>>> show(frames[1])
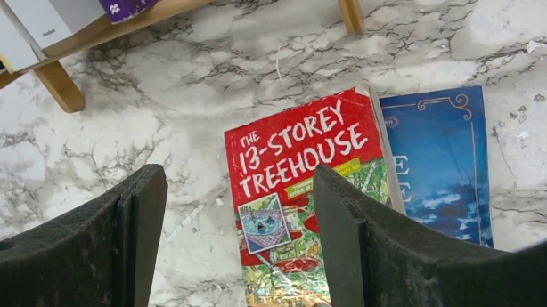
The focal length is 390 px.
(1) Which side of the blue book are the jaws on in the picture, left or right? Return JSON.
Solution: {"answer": "left"}
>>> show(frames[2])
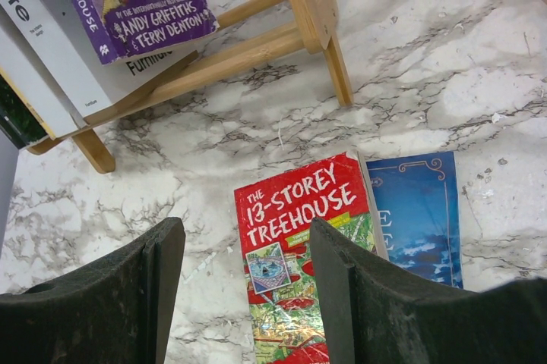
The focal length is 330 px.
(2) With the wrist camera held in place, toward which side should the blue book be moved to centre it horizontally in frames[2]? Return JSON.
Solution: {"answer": "left"}
